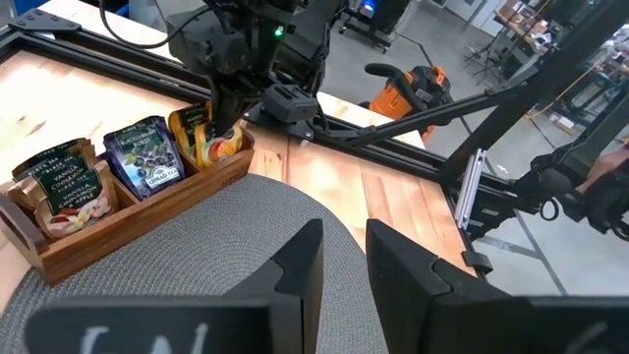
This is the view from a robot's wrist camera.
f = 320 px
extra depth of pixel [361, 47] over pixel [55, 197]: 326.5 centimetres.
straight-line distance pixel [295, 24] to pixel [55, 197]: 35.4 centimetres.
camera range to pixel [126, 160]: 30.5 centimetres.
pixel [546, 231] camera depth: 245.8 centimetres.
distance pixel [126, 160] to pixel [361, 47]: 358.2 centimetres.
